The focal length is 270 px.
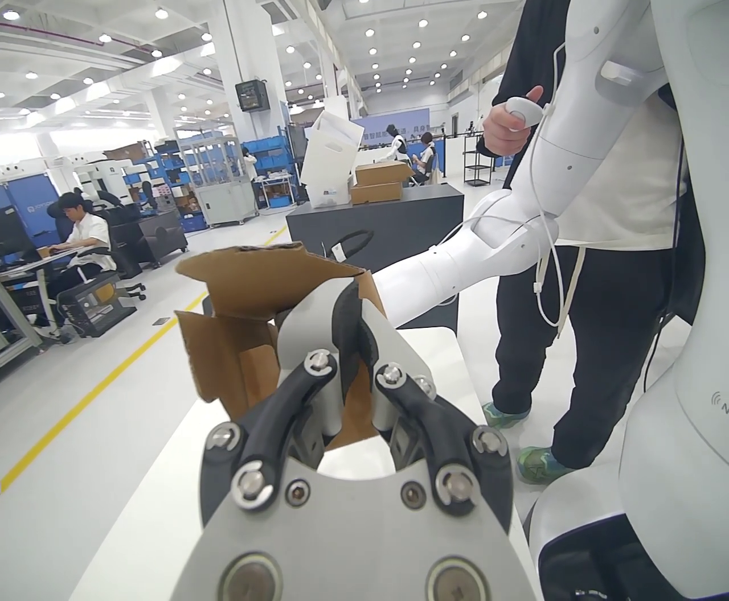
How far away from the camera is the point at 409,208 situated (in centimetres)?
109.3

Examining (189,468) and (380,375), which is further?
(189,468)

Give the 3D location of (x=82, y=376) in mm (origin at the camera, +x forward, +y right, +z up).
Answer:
(1814, -1942, -515)

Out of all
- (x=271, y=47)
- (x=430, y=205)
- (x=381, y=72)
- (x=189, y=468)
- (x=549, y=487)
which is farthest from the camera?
(x=381, y=72)

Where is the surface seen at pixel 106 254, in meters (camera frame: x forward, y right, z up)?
(2.600, -2.502, 0.496)

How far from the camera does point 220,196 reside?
549.4 cm

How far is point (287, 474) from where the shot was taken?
6.5 cm

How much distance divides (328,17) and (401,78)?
2106 mm

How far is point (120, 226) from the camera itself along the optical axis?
3372 mm

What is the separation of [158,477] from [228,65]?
8188 millimetres

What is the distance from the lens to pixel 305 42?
6178mm

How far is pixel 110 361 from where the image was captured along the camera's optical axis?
1.94 m

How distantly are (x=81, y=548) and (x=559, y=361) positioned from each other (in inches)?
89.04

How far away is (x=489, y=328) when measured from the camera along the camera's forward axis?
174.6 cm

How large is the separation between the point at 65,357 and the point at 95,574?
8.691ft

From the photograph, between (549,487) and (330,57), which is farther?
(330,57)

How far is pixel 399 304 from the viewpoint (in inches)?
15.69

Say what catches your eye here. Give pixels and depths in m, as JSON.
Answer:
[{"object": "grey metal plate", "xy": [352, 529], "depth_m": 0.056}]
